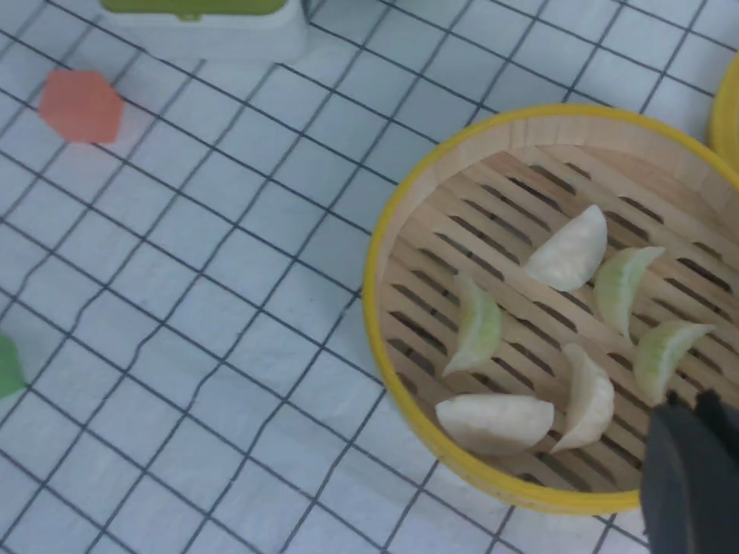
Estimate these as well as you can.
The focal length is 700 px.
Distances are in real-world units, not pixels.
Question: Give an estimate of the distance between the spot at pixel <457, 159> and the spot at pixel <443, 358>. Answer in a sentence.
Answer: As the crow flies, the spot at pixel <457, 159> to the spot at pixel <443, 358> is 11.7 cm.

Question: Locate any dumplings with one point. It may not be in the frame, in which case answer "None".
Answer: <573, 249>

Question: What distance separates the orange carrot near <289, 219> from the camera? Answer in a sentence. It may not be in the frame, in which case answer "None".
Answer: None

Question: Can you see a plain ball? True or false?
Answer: false

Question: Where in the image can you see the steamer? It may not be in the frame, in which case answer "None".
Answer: <372, 308>

